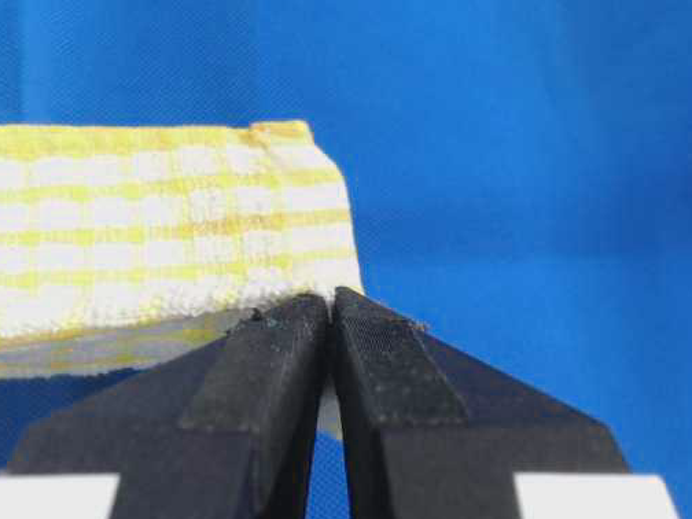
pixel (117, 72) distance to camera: 10 in
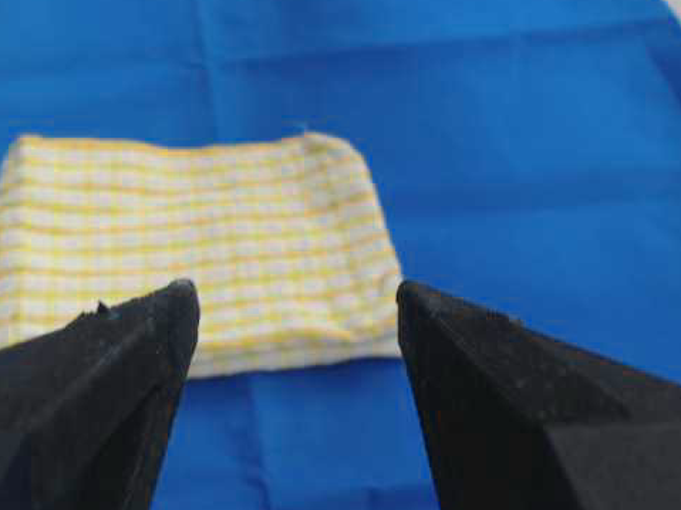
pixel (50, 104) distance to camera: 19 in
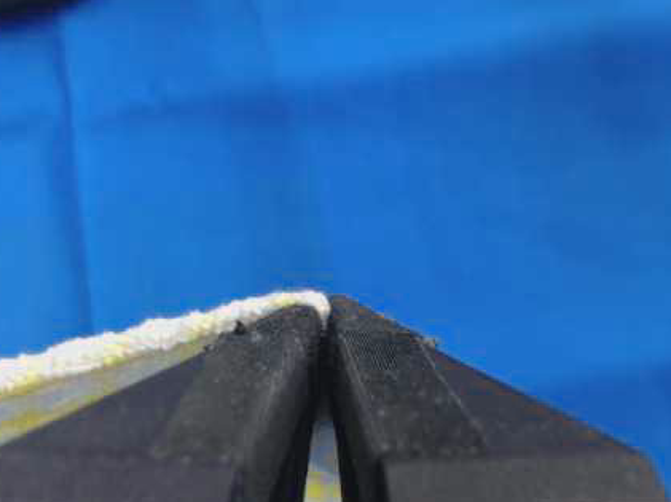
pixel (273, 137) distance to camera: 15 in
